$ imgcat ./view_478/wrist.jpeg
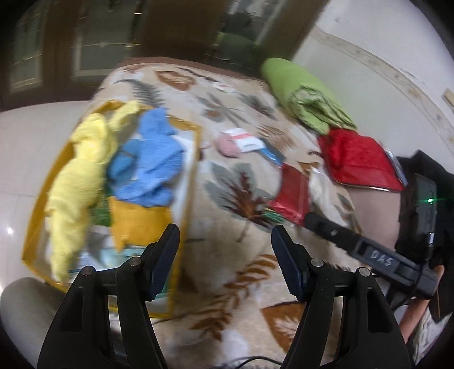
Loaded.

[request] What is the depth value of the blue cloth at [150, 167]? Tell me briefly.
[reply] I'd estimate 179 millimetres.
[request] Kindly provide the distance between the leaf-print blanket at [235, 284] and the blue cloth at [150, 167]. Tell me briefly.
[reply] My estimate is 174 millimetres.
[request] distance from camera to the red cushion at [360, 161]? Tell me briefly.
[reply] Maybe 412 millimetres.
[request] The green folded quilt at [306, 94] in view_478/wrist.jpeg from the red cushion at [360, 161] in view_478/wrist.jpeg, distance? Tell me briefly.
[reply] About 275 millimetres, straight-line.
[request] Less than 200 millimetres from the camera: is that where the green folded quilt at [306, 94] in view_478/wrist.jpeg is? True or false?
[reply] false
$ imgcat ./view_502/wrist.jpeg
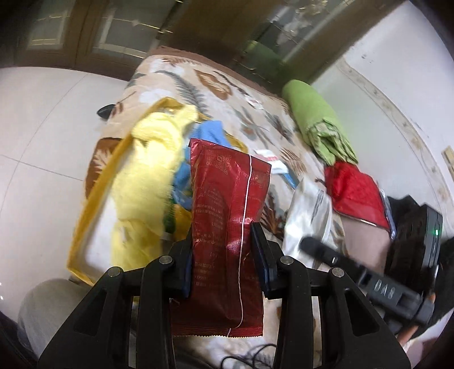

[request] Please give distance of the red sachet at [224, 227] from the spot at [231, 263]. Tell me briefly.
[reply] Around 23 millimetres, point to point.
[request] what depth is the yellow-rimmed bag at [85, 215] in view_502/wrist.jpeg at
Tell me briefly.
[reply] I'd estimate 129 millimetres.
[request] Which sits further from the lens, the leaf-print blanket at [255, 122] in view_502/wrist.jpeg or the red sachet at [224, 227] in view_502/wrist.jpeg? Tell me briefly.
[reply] I think the leaf-print blanket.
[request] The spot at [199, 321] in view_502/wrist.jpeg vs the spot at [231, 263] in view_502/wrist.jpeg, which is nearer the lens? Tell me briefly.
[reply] The spot at [199, 321] in view_502/wrist.jpeg is closer to the camera.
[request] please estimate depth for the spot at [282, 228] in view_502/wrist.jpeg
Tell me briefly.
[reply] 351 millimetres or so.
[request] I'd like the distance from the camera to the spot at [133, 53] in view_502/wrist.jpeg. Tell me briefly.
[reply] The depth is 751 millimetres.
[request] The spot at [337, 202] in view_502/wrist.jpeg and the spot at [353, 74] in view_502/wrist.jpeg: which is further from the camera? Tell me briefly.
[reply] The spot at [353, 74] in view_502/wrist.jpeg is the farther one.
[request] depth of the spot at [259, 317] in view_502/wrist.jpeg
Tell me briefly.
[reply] It's 83 millimetres away.
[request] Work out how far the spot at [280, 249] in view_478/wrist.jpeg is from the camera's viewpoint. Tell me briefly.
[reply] The spot at [280, 249] in view_478/wrist.jpeg sits about 94 millimetres away.
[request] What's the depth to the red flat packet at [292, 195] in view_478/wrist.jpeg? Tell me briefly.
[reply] Approximately 312 millimetres.
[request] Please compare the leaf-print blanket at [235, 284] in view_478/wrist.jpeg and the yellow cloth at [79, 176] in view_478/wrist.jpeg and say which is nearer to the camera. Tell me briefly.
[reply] The yellow cloth sits closer.
